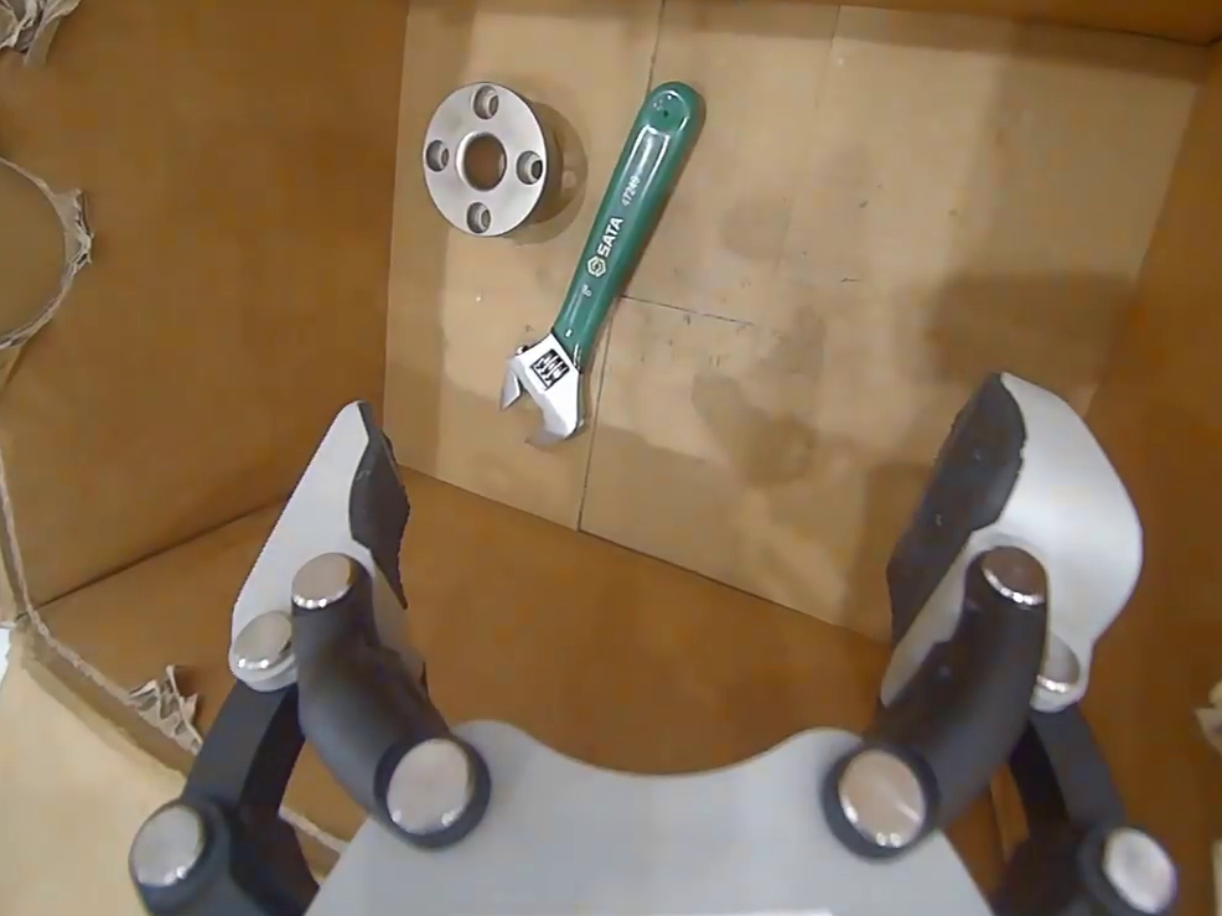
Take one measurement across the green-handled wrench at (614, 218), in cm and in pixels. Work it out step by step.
True span ≈ 13.4 cm
Edges: (540, 405), (668, 83)
Apparent span = sqrt((668 - 540)^2 + (405 - 83)^2) = 347 px
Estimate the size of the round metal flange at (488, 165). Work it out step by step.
True span ≈ 5.5 cm
Edges: (452, 92), (518, 224)
Apparent span = sqrt((518 - 452)^2 + (224 - 92)^2) = 148 px
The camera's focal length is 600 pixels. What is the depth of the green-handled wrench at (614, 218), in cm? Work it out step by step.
Depth = focal length * true span / apparent span = 600 * 13.4 / 347 = 23.2 cm
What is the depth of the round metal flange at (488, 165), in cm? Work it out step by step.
Depth = focal length * true span / apparent span = 600 * 5.5 / 148 = 22.3 cm
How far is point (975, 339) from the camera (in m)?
0.20
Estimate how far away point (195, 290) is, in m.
0.20
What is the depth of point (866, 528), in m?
0.23
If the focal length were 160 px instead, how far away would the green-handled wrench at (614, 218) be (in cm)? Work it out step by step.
Depth = focal length * true span / apparent span = 160 * 13.4 / 347 = 6.2 cm
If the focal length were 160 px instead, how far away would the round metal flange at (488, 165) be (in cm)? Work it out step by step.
Depth = focal length * true span / apparent span = 160 * 5.5 / 148 = 5.9 cm
